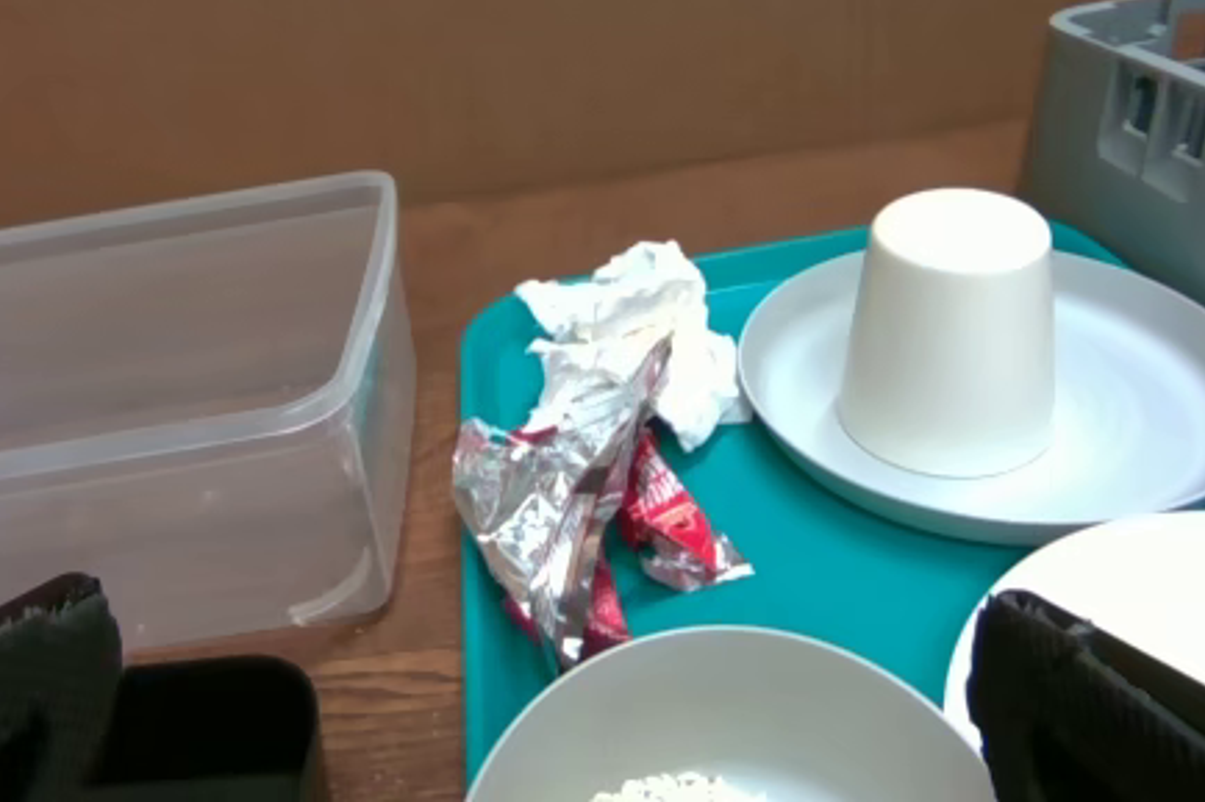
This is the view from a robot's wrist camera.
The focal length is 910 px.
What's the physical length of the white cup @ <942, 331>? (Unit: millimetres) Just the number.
102
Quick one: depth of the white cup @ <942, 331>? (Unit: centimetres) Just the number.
29.7
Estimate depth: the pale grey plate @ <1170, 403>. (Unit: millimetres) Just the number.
338
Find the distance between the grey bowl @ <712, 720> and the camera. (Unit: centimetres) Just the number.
23.0
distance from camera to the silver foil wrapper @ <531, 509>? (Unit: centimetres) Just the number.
28.7
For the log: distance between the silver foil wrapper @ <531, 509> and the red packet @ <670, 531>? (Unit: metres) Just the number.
0.050
